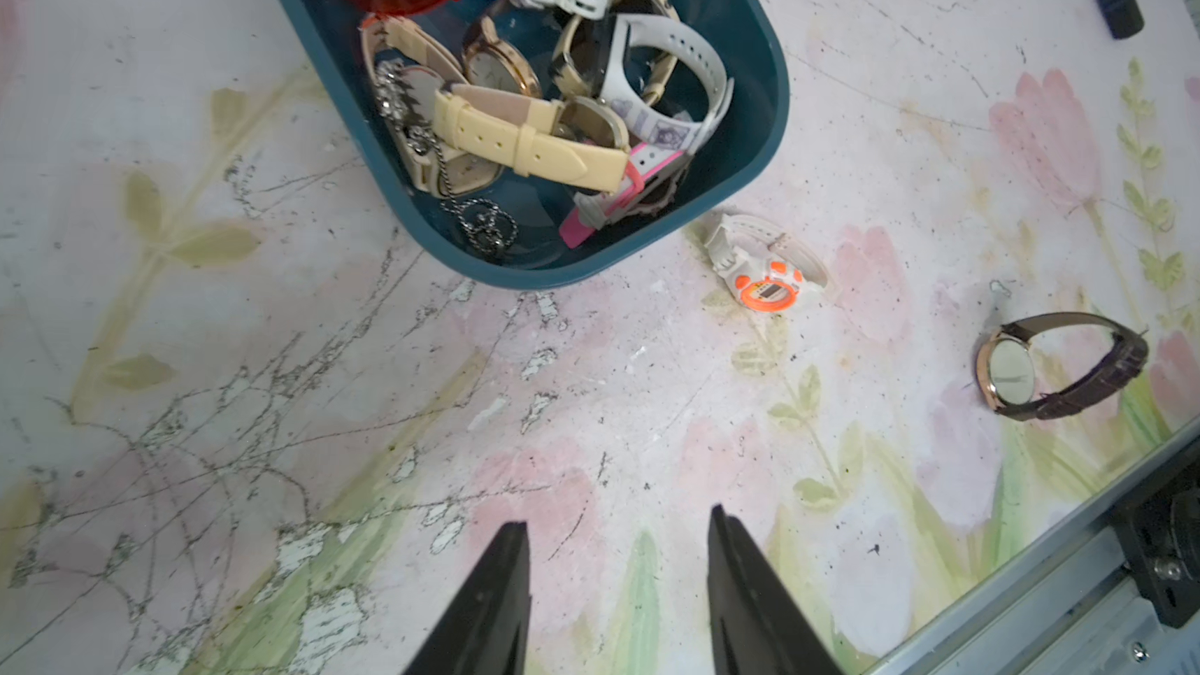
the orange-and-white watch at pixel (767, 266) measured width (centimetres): 5
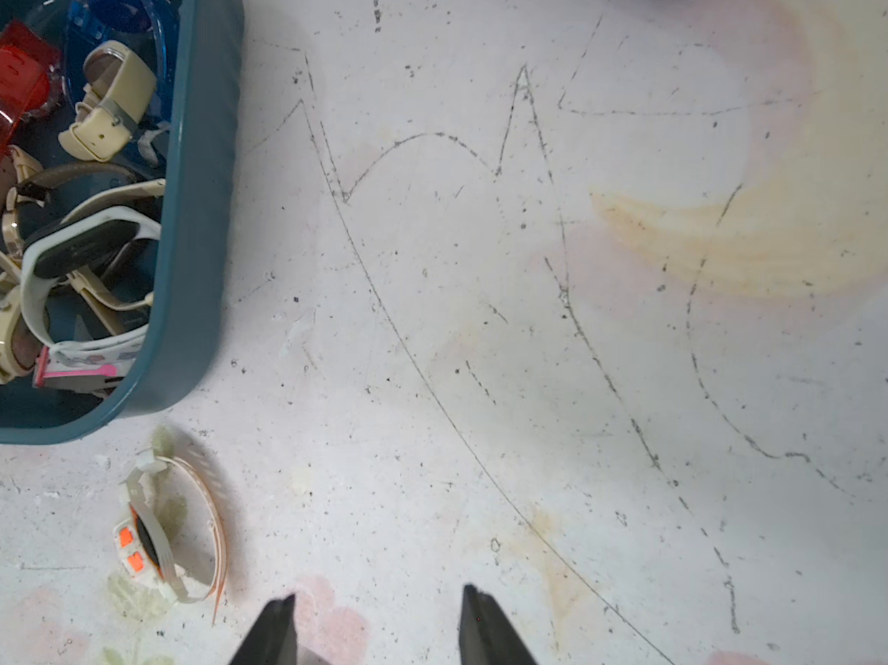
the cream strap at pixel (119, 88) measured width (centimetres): 3
